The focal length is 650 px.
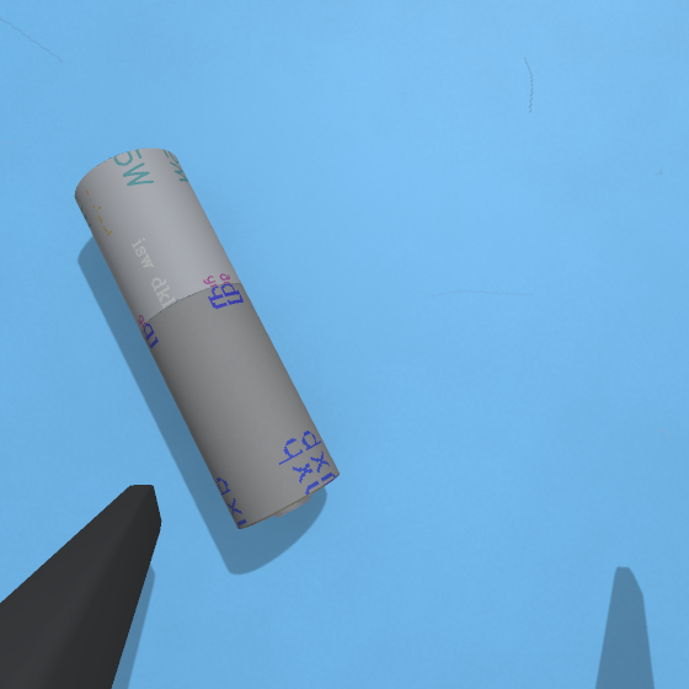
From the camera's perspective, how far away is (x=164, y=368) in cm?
11.7

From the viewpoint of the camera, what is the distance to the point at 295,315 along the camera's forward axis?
13.6 cm

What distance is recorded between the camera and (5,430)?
13.2 cm

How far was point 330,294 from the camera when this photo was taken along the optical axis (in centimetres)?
13.6

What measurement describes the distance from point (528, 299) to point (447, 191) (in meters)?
0.029

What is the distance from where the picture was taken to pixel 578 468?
132 mm

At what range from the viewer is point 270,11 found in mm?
144

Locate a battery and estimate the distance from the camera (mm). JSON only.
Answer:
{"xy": [204, 335], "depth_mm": 114}

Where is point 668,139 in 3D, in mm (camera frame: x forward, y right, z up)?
(141, 70, 44)

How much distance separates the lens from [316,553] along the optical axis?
5.10 inches

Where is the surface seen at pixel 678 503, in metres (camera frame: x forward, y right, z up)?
(0.132, 0.067, -0.032)

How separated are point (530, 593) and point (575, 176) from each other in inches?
3.42

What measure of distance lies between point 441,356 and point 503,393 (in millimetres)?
15

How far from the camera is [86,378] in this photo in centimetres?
13.4

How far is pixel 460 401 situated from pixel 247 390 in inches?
1.80
